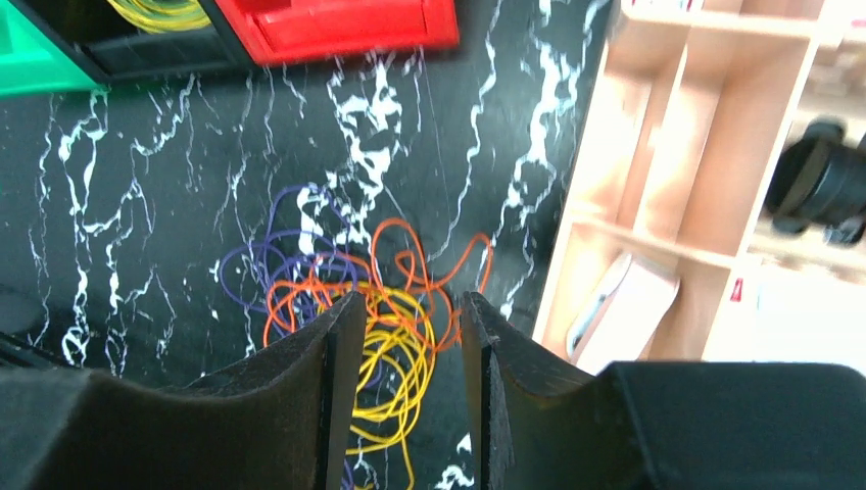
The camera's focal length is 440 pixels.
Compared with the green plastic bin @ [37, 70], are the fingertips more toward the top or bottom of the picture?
bottom
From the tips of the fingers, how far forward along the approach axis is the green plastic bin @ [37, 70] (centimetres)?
19.5 centimetres
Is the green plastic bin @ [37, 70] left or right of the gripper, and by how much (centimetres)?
left: 24.9 centimetres
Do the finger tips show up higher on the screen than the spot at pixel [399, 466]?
yes
